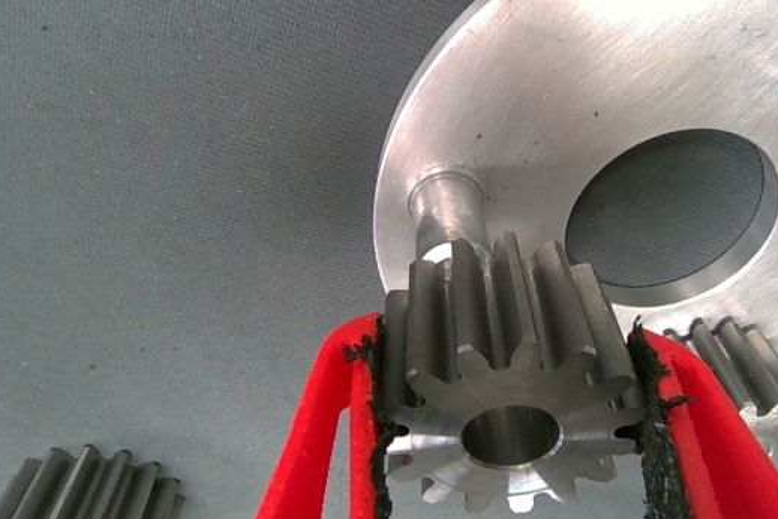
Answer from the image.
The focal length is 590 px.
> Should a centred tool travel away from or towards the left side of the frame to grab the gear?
Away from.
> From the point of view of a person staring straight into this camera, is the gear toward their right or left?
Left.
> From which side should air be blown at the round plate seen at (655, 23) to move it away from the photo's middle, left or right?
Left.
